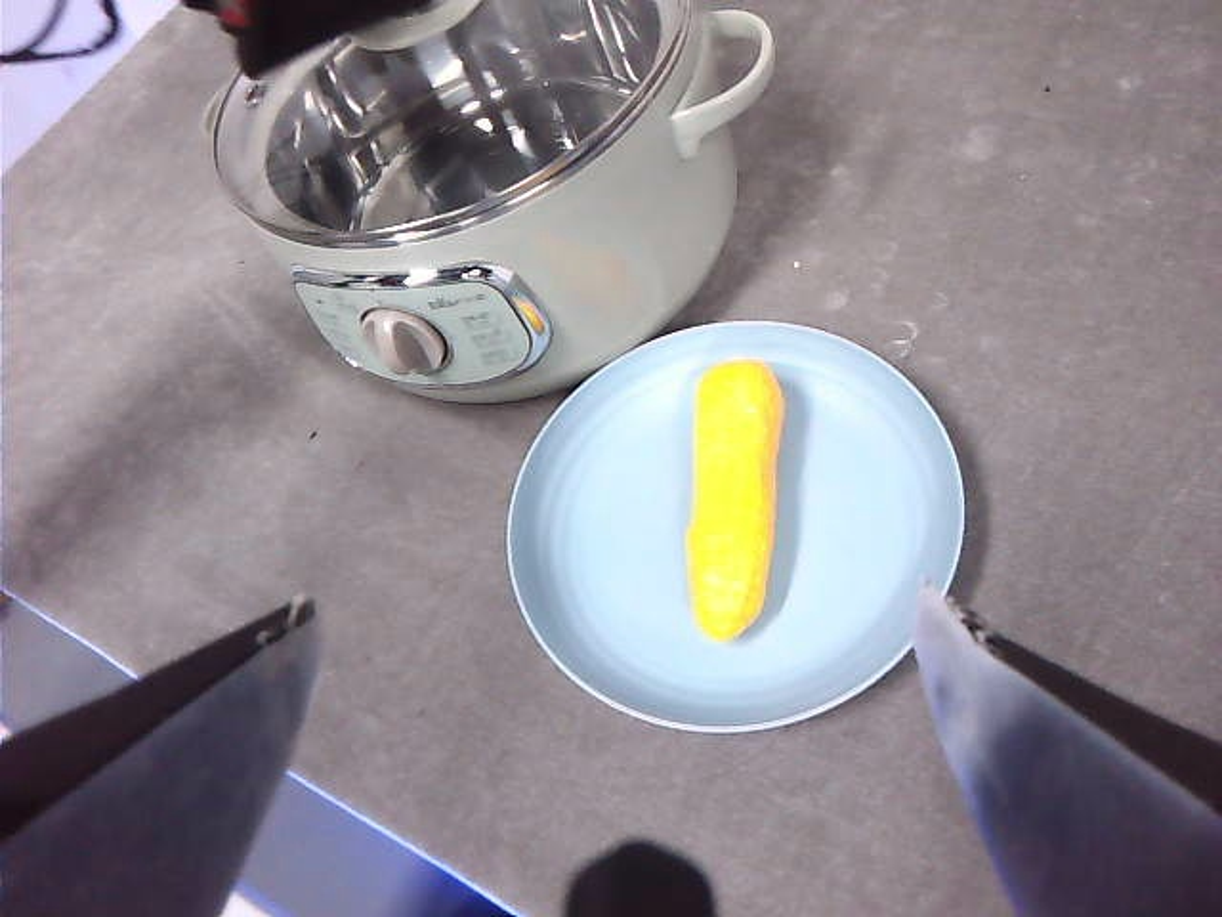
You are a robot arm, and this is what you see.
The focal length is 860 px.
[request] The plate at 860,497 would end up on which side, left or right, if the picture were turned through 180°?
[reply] left
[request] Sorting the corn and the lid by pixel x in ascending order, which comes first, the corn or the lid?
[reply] the lid
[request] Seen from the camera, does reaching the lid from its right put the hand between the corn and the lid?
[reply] yes
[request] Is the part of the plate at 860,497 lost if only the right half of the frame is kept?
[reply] no
